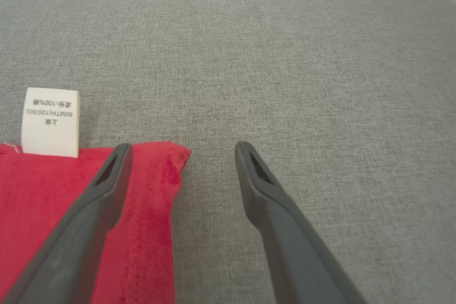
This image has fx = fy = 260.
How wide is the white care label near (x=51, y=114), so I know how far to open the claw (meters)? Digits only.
0.026
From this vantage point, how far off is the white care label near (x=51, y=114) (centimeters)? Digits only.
12.1
